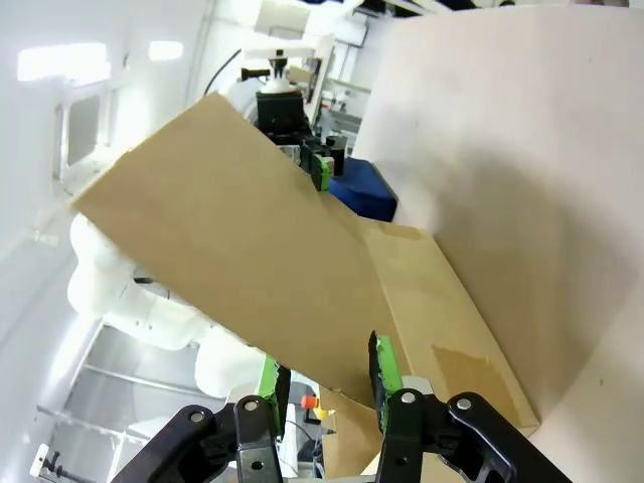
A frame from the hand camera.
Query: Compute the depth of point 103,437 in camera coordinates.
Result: 254.2cm
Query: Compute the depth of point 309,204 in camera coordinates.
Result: 25.8cm
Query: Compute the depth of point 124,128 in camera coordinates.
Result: 321.8cm
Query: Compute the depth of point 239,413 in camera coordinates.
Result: 9.9cm
